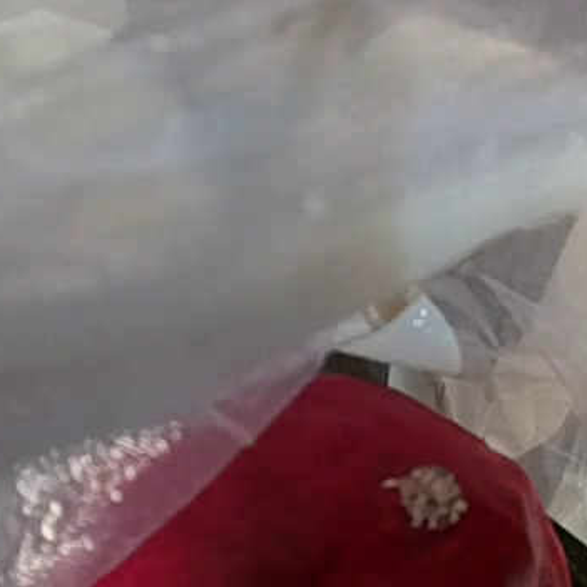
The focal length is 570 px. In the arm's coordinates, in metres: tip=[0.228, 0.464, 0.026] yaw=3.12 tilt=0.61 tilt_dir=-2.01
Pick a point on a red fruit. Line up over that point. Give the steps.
Red fruit: at (295, 557)
Going straight down, the gripper lands at: (275, 536)
Error right in the picture ≈ -0.011 m (as if seen from straight overhead; perspective puts the point's pixel right of the landing spot)
Error up in the picture ≈ 0.018 m (as if seen from straight overhead; perspective puts the point's pixel below the landing spot)
Picture right, in the arm's axes = (cos(yaw), sin(yaw)) = (cos(3.12), sin(3.12)) = (-1.000, 0.022)
Picture up, in the arm's axes = (-sin(yaw), cos(yaw)) = (-0.022, -1.000)
Move = error right × picture right + error up × picture up = -0.011 × (-1.000, 0.022) + 0.018 × (-0.022, -1.000) = (0.011, -0.018) m
Target = tip + move = (0.228, 0.464) + (0.011, -0.018) = (0.239, 0.446) m
Distance to move = √(0.011² + (-0.018)²) = 0.021 m
Lined up to begin with (within 0.02 m)? 0.021 ≥ 0.02, so no
